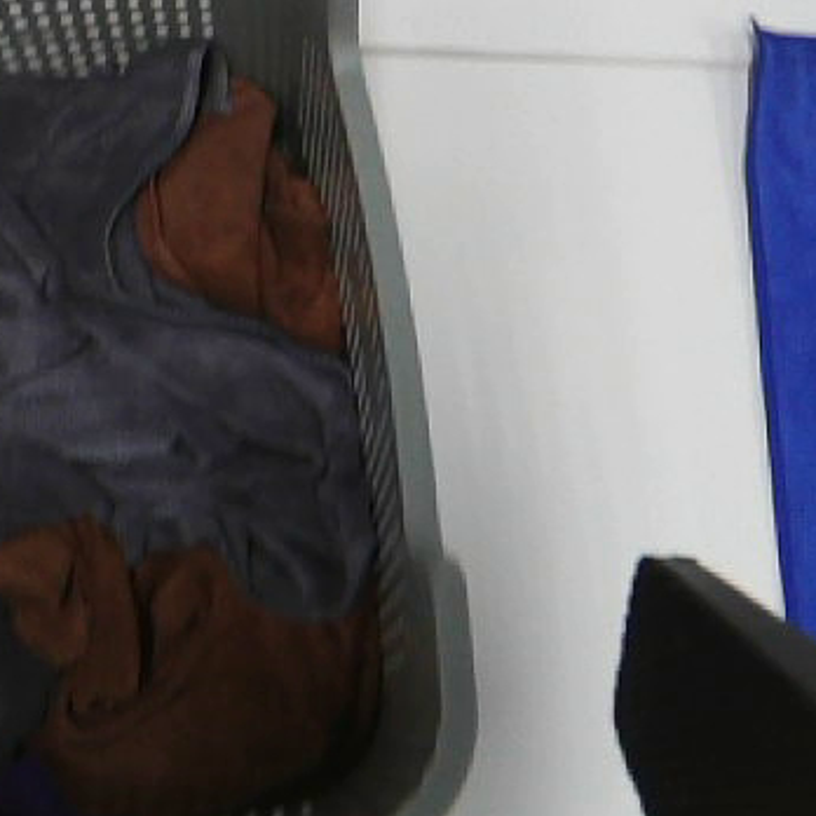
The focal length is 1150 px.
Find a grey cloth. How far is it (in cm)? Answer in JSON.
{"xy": [12, 381], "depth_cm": 47.9}
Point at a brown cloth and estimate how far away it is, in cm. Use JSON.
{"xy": [230, 226], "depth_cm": 49.8}
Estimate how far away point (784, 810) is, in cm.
9.0
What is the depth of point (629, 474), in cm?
51.9
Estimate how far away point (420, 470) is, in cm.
35.5
